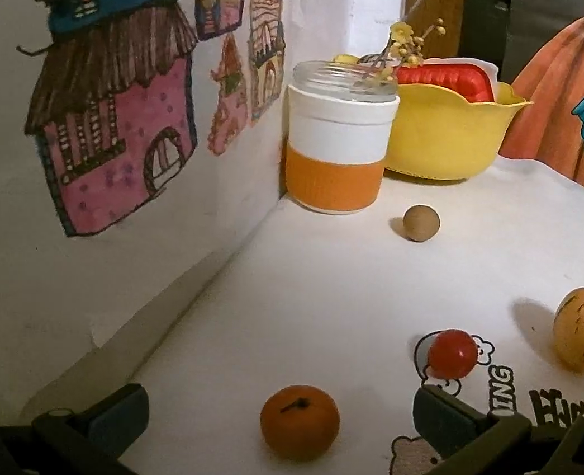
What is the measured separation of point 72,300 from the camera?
0.390 feet

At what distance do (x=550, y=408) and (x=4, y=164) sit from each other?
0.244m

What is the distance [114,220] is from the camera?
135 millimetres

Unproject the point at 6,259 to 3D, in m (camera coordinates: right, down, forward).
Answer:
(-0.078, 0.004, 0.094)

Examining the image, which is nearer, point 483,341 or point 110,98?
point 110,98

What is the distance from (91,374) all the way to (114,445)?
0.037 metres

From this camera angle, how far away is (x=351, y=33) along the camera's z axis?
1.652 feet

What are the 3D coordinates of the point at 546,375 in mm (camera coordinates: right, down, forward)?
(139, 70, 185)

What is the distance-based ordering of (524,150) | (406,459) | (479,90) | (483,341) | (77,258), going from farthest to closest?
1. (524,150)
2. (479,90)
3. (483,341)
4. (406,459)
5. (77,258)

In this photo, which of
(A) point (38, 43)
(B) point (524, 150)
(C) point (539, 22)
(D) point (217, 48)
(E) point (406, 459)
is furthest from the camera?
(B) point (524, 150)

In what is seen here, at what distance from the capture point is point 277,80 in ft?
0.881

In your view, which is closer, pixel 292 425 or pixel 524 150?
pixel 292 425

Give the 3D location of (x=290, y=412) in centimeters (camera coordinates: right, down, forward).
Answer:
(0.0, 6.2, 13.9)

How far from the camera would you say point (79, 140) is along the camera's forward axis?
11.4 centimetres

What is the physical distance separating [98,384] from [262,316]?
0.096 metres

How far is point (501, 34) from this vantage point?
61.3 cm

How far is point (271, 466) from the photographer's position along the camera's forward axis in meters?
0.140

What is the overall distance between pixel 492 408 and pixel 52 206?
19.8 centimetres

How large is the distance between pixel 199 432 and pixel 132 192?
0.096 m

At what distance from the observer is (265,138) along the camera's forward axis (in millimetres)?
267

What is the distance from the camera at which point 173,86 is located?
0.485 ft

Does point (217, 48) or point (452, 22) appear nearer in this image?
point (217, 48)

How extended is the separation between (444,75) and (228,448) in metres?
0.354
